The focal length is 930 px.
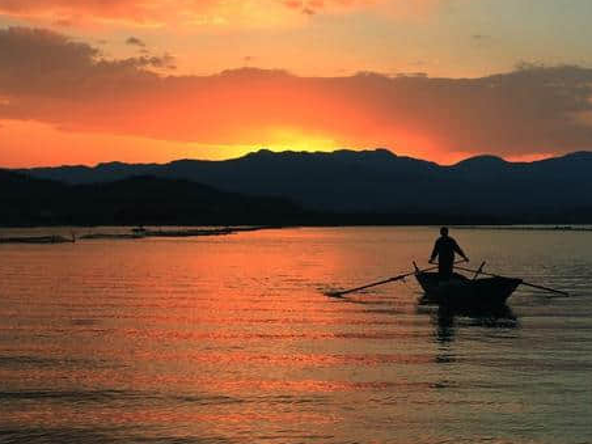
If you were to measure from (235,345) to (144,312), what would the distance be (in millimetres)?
10374

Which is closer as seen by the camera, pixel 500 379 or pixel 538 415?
pixel 538 415

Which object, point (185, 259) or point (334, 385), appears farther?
point (185, 259)

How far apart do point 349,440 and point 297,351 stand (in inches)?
378

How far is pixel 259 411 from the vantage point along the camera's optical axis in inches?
641

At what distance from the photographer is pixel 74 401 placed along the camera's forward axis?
687 inches

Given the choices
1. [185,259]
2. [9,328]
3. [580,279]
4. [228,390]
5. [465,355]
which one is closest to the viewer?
[228,390]

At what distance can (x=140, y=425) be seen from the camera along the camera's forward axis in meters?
15.4

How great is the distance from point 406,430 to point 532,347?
10.7 metres

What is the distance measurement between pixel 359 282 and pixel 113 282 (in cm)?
1379

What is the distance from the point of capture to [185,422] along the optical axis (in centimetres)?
1557

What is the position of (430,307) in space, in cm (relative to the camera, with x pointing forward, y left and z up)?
(3668, -533, -338)

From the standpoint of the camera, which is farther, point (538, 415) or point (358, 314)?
point (358, 314)

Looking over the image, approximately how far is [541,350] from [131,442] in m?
13.1

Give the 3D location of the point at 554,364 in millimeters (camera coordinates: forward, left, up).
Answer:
(21263, -5993, -3311)

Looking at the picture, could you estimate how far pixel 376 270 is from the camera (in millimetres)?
66508

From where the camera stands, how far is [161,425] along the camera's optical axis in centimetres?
1542

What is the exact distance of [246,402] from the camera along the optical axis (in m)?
17.1

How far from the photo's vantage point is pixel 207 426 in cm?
1522

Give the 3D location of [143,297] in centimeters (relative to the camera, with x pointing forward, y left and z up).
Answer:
(4122, 669, -334)

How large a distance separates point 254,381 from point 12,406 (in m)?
4.83

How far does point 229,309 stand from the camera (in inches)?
1405

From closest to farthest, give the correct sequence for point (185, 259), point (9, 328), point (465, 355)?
point (465, 355) < point (9, 328) < point (185, 259)
